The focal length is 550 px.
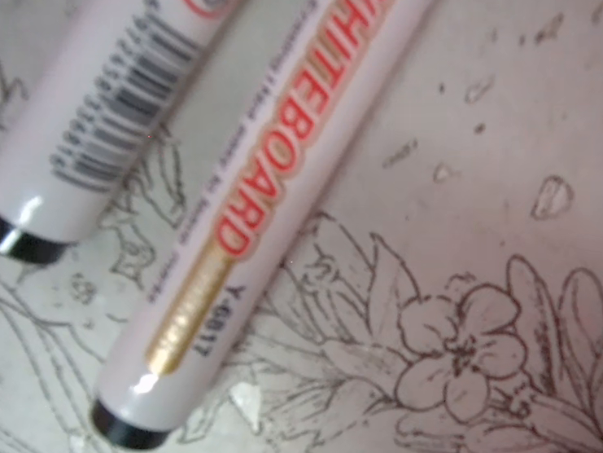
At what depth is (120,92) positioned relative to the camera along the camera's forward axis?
81 millimetres

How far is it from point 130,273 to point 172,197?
0.013 metres

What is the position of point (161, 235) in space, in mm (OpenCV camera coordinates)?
(-21, 2, 94)

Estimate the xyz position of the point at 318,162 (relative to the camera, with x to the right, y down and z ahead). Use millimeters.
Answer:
(3, -8, 76)

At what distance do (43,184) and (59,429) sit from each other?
4.2 centimetres

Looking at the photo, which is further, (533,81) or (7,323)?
(7,323)

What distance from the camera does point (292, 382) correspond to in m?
0.091

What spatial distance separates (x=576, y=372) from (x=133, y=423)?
6.7cm

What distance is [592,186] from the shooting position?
7.5cm

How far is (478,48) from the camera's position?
0.078 metres

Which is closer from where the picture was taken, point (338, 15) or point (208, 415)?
point (338, 15)

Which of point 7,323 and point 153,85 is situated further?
point 7,323

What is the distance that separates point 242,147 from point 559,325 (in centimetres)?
5.2

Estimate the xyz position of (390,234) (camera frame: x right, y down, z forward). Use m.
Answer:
(0.014, 0.001, 0.084)

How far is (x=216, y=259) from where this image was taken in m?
0.078

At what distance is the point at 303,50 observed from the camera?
7.3 cm

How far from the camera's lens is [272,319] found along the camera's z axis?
0.298 feet

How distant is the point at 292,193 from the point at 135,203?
30 mm

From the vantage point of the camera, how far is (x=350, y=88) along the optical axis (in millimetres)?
73

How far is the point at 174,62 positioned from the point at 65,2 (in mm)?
23

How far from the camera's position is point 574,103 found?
0.075 meters
